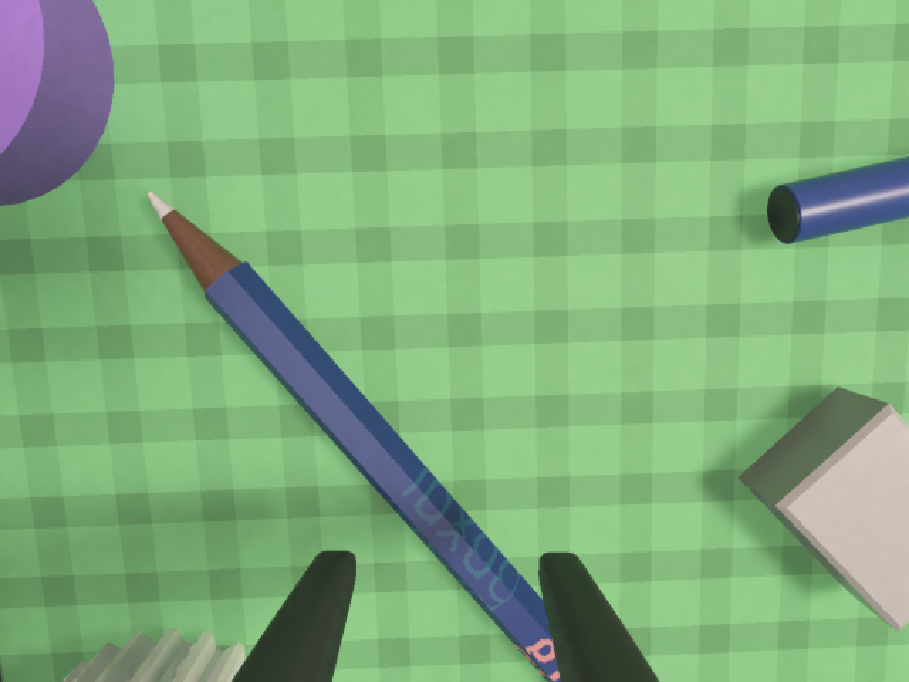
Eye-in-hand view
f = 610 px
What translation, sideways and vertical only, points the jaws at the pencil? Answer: Left: 14 mm, then up: 13 mm.
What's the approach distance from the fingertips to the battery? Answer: 21 mm.
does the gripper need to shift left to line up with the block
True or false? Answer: False.
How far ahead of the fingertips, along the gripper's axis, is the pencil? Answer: 19 mm.
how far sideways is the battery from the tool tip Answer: Right: 65 mm.
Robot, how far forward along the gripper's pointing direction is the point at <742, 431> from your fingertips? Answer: 30 mm.
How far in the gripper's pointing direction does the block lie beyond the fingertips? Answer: 14 mm.
